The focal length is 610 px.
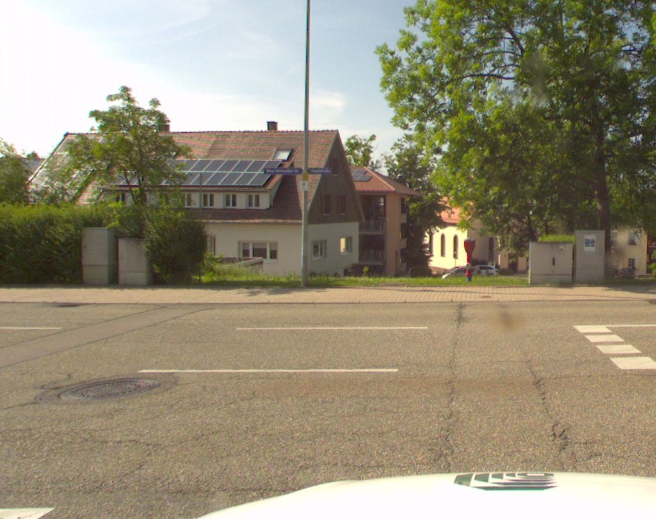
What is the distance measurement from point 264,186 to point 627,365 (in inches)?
1448

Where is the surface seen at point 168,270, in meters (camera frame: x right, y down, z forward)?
(-3.90, 0.28, 17.95)

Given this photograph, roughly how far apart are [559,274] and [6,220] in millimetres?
14788

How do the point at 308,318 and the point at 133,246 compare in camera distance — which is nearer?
the point at 308,318

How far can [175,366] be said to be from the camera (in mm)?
8020

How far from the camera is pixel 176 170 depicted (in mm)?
19543

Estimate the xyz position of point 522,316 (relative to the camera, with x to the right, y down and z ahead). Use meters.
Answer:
(3.50, 1.03, 10.58)

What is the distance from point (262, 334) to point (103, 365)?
2432 mm

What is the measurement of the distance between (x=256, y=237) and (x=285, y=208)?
2.60 metres

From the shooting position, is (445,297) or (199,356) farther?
(445,297)

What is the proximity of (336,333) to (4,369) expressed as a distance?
398cm

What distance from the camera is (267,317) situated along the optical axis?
39.6 feet

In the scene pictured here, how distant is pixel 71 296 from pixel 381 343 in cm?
1040

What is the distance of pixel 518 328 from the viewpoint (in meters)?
9.35

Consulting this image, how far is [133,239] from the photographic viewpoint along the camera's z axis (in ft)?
58.9

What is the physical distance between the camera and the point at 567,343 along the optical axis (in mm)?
7843

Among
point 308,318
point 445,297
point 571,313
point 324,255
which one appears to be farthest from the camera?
point 324,255

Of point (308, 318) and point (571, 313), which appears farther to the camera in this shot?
point (308, 318)

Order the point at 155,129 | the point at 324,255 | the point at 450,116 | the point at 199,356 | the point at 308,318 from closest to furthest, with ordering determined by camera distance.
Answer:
the point at 199,356 → the point at 308,318 → the point at 450,116 → the point at 155,129 → the point at 324,255

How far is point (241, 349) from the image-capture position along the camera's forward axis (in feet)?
28.9

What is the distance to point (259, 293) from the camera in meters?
15.8

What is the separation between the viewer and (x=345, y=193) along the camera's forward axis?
154 ft

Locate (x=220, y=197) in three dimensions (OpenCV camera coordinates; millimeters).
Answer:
(-6378, -3977, 43015)
